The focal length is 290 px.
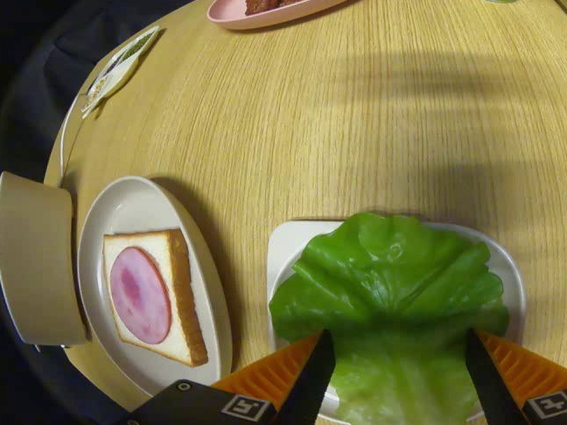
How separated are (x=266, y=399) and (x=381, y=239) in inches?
3.69

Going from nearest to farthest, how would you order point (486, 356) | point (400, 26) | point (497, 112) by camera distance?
point (486, 356)
point (497, 112)
point (400, 26)

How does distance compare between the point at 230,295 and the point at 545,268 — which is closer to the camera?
the point at 545,268

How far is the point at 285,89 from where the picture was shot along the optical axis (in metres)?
0.206

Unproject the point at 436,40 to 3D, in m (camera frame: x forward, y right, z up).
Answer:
(0.166, 0.101, 0.161)

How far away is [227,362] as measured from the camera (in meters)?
0.162

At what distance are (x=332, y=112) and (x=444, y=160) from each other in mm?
85

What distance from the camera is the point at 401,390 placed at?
0.364 feet

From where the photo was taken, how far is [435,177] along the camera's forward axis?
5.77 inches

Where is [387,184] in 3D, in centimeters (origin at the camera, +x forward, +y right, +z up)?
(15.8, 5.9, 1.9)

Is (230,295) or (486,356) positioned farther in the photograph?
(230,295)

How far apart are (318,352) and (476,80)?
8.63 inches

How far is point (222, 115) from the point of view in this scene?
226mm

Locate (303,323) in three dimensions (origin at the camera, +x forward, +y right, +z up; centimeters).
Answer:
(14.5, 0.7, -6.7)

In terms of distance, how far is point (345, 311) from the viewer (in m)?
0.133

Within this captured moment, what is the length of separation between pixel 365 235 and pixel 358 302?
0.038 metres

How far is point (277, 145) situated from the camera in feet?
0.643

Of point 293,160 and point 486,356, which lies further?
point 293,160

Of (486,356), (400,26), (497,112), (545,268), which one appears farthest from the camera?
(400,26)

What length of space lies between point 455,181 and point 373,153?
0.176 feet

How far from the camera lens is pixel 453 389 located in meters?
0.102

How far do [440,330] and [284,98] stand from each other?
0.204 meters

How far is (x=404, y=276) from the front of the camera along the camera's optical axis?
0.119 meters
